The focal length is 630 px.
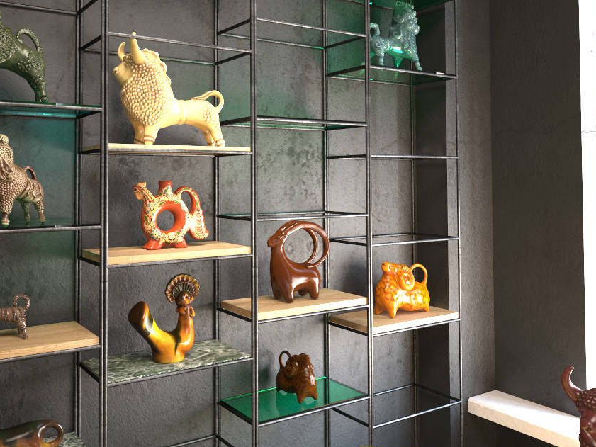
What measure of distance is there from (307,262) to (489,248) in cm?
99

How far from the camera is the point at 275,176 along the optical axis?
2.43 metres

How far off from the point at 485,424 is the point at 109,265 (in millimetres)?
1933

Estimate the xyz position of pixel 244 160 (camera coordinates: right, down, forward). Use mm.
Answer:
(-200, -237, 2347)

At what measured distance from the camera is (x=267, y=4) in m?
2.36

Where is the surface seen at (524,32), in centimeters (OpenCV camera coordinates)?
(99, -83, 269)

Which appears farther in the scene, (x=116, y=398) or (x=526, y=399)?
(x=526, y=399)

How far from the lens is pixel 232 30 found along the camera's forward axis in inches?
89.8

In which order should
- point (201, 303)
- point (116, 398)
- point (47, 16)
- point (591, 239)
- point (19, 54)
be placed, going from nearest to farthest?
point (19, 54)
point (47, 16)
point (116, 398)
point (201, 303)
point (591, 239)

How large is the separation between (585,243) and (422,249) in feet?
2.18

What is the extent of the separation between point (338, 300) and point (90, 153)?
1.02m

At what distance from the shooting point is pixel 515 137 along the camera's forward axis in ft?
9.07

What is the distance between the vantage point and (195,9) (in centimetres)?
219

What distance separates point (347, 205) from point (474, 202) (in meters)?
0.61

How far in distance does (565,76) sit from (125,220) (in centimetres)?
183

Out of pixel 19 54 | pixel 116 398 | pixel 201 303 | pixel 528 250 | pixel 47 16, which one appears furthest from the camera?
pixel 528 250

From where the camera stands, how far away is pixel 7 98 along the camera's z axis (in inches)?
73.3

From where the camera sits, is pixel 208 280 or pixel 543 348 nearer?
pixel 208 280

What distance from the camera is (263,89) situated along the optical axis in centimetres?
238

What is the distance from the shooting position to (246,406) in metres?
2.27

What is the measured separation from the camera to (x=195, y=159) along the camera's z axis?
2.23 meters

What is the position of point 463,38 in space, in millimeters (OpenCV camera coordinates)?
(735, -821, 2735)

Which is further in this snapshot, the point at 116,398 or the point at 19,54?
the point at 116,398
